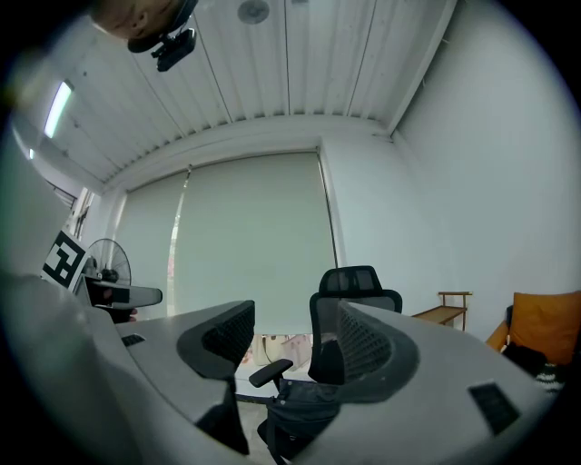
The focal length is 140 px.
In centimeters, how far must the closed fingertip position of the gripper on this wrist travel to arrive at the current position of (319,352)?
86.1

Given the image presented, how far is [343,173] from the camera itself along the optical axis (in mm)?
1251

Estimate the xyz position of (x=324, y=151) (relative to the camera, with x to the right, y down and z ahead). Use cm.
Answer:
(35.1, -92.6, 138.5)

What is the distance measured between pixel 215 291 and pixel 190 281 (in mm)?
323

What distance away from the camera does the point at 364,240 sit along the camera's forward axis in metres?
1.05

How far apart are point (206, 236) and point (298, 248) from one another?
0.96 meters

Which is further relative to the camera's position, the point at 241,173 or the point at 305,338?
the point at 241,173

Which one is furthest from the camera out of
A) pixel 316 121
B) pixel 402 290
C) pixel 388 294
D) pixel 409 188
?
pixel 316 121

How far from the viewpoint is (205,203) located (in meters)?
1.42

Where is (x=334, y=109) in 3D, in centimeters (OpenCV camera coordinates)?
(52.4, -157.9, 135.2)

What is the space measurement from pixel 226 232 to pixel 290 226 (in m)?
0.65

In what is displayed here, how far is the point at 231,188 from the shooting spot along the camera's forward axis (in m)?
1.46

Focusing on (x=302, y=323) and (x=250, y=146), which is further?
(x=250, y=146)

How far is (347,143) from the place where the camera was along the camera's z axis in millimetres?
1395

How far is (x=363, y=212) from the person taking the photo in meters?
1.12

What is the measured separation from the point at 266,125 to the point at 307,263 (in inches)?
64.87

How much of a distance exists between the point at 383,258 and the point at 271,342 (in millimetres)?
1168

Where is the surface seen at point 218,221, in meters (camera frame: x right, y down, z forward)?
(-0.793, -0.135, 1.350)

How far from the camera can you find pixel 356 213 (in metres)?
1.12

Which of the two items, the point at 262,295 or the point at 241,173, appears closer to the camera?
the point at 262,295

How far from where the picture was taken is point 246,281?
1.18 m

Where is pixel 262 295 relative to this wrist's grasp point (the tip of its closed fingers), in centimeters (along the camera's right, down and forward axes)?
(-26.1, 49.4, 103.7)

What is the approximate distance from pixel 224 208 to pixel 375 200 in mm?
1533

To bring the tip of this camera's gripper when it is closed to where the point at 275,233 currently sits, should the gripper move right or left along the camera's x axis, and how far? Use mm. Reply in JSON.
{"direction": "left", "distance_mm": 161}

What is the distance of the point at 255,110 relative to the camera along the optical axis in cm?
131.6

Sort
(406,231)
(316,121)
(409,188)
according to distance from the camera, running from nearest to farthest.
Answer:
1. (406,231)
2. (409,188)
3. (316,121)

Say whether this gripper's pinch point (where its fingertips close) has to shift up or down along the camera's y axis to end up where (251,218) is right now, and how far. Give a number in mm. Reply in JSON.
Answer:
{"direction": "up", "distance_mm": 209}
